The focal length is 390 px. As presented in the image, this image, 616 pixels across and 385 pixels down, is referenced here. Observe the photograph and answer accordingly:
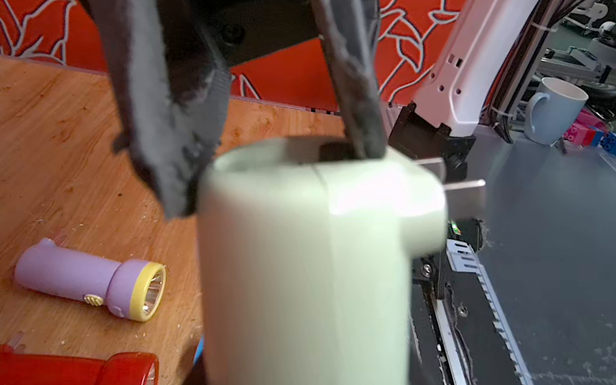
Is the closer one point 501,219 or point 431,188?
point 431,188

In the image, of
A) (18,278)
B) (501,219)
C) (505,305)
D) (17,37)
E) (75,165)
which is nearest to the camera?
(18,278)

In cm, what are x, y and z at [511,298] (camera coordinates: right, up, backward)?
(23.4, -11.0, -46.4)

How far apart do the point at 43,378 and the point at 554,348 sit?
462 millimetres

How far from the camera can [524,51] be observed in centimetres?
68.1

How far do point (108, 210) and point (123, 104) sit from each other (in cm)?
43.1

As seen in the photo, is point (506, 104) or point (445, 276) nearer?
point (445, 276)

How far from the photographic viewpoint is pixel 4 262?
0.380 metres

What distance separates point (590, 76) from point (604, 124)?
0.415m

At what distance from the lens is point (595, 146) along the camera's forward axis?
2.568ft

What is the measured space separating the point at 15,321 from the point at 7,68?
0.466 m

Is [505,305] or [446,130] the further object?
[505,305]

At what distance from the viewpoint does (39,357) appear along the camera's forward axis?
0.298 meters

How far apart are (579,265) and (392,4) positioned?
1.550 ft

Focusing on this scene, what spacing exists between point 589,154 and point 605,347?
460mm

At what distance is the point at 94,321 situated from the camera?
0.358 meters

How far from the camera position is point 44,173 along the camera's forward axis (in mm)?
469

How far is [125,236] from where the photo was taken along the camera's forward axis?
1.404 ft

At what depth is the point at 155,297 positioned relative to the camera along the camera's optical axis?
0.369 meters

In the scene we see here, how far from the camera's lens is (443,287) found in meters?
0.450

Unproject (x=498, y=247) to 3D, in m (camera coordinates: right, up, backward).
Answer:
(0.250, -0.064, -0.522)

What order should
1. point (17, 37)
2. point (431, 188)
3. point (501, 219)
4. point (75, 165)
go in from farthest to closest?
point (17, 37) → point (501, 219) → point (75, 165) → point (431, 188)

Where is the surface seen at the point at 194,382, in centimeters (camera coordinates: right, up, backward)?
(-2.4, -3.6, -8.7)
